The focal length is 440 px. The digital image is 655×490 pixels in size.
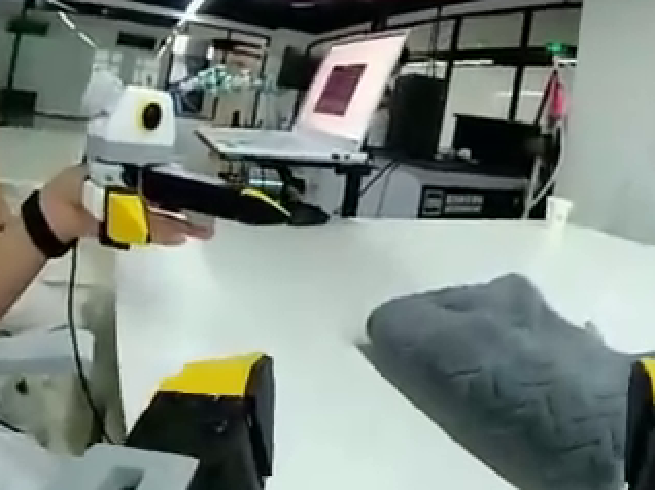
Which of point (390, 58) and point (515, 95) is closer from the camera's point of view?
point (390, 58)

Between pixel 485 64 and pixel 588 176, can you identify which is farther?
pixel 485 64

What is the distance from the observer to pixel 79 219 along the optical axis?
33.6 centimetres

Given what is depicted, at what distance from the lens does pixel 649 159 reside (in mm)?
2048

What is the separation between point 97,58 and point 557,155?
5.983 metres

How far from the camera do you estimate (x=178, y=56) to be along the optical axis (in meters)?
5.570

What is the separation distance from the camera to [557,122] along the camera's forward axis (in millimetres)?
2430

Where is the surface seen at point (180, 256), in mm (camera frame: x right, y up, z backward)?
(-187, -20, -528)

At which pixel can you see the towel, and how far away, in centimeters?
(528,377), 24.0 centimeters

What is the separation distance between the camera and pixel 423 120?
2814 mm

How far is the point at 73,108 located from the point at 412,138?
5.119m

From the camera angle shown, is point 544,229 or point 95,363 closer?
point 95,363

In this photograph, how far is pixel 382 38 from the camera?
762 mm

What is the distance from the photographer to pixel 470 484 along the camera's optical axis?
21.8 cm

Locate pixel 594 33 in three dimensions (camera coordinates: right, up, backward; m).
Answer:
(1.725, 1.377, -2.217)

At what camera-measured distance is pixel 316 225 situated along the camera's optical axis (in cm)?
76.8

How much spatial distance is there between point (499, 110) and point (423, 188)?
208.6 centimetres

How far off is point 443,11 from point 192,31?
361.9cm

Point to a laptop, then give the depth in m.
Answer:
(342, 95), 0.832 m
